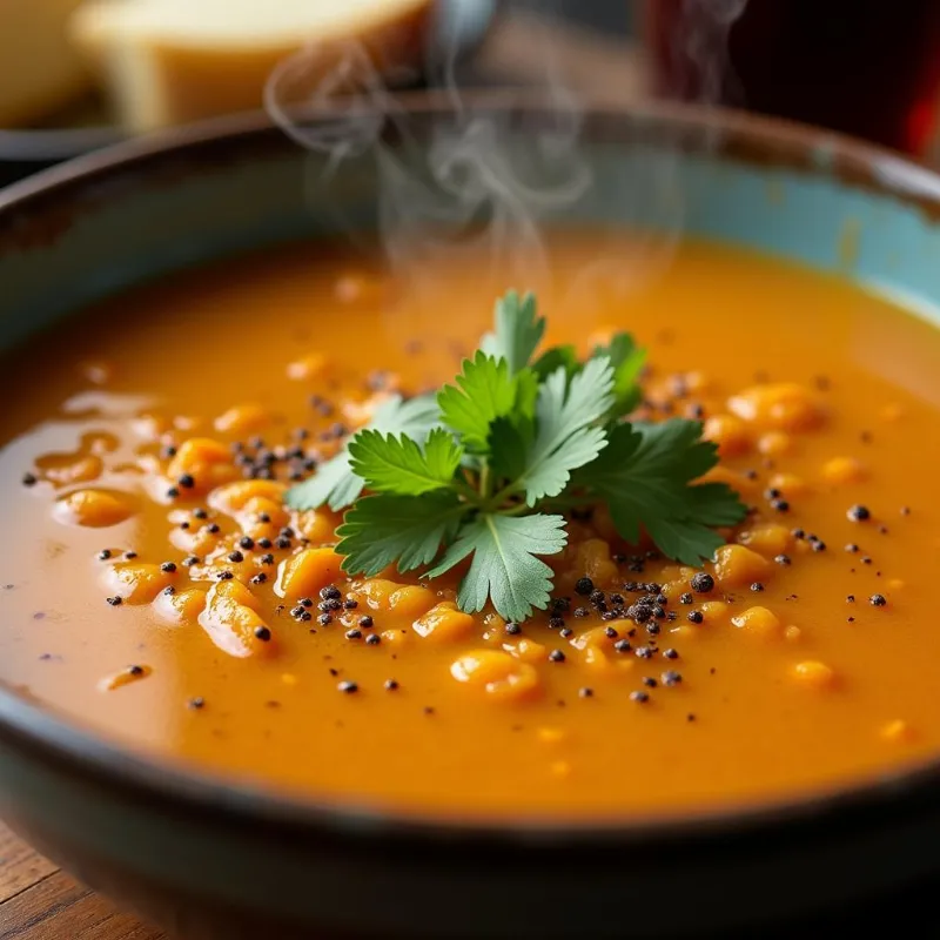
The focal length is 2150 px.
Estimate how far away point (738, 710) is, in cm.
31.3
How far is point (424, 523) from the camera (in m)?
0.334
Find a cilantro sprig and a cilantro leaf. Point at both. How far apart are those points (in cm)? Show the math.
Cilantro sprig: pixel (519, 468), depth ≈ 33.9 cm
Cilantro leaf: pixel (663, 488), depth ≈ 34.3 cm
Gap across the image ≈ 2.3 cm
Depth gap = 34.3 - 33.9 = 0.4 cm
Total distance = sqrt(gap across the image^2 + depth gap^2) = sqrt(2.3^2 + 0.4^2) = 2.3 cm
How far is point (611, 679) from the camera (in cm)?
31.8
